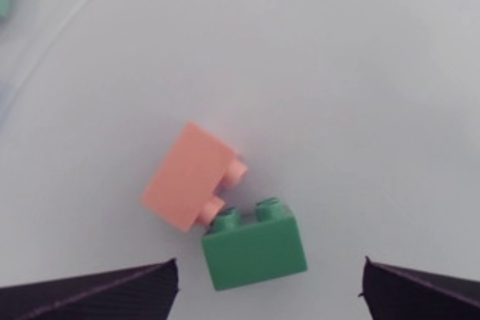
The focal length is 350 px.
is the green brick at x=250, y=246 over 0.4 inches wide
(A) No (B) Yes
B
